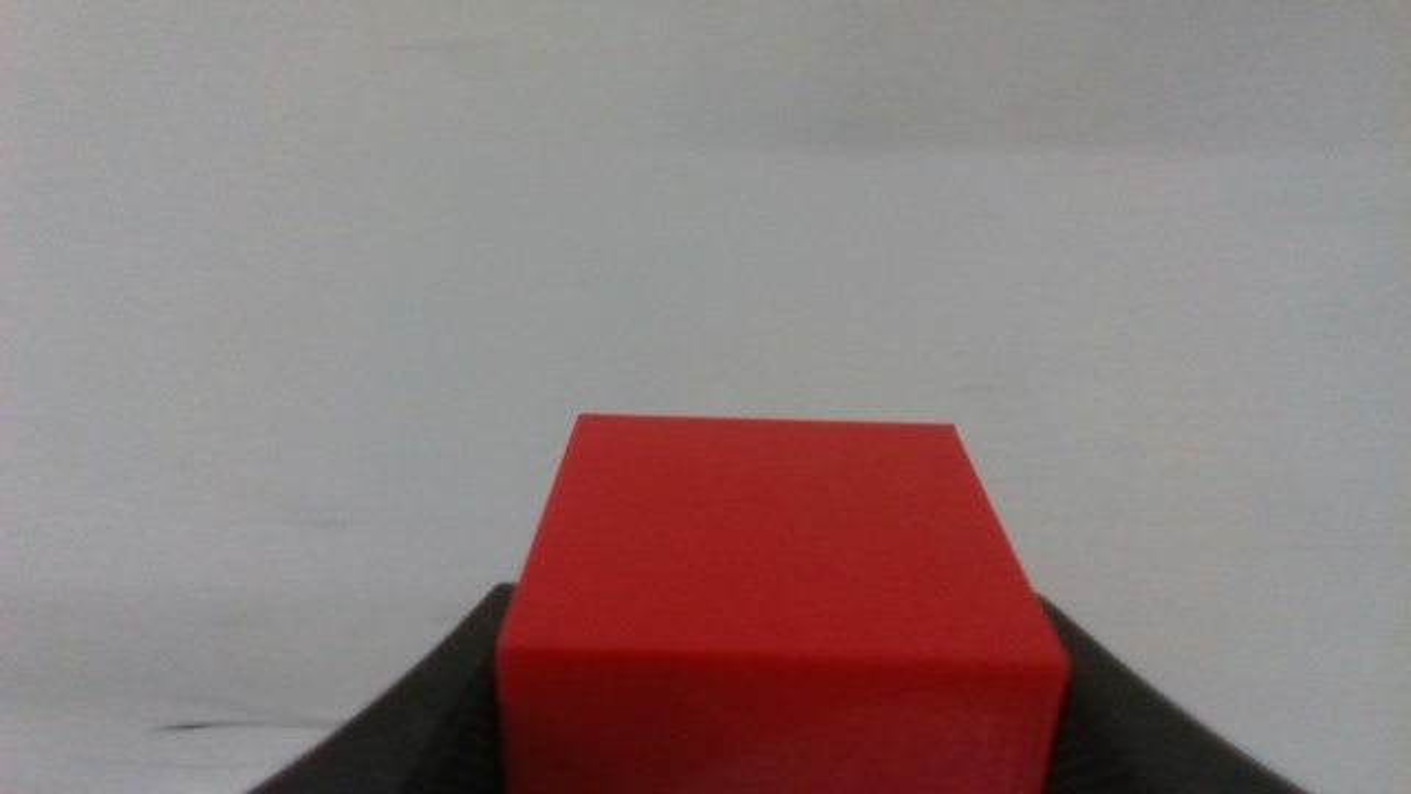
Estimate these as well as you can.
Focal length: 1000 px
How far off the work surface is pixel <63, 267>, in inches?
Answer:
Approximately 0.0 in.
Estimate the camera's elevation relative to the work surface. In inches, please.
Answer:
Approximately 9.1 in.
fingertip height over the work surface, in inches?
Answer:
Approximately 4.7 in.
